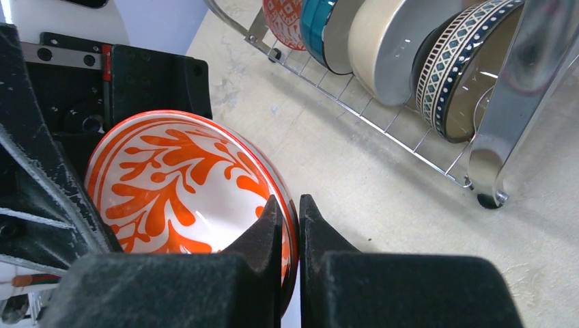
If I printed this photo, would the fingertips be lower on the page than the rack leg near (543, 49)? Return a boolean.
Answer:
True
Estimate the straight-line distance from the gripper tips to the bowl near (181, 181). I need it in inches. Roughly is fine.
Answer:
Roughly 3 inches
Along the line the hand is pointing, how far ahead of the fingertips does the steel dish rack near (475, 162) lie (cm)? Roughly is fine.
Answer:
Roughly 3 centimetres
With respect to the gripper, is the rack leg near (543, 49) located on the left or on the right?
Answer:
Right
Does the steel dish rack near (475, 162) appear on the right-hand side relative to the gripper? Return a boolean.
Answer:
True
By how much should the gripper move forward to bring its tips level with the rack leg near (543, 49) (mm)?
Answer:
Roughly 17 millimetres
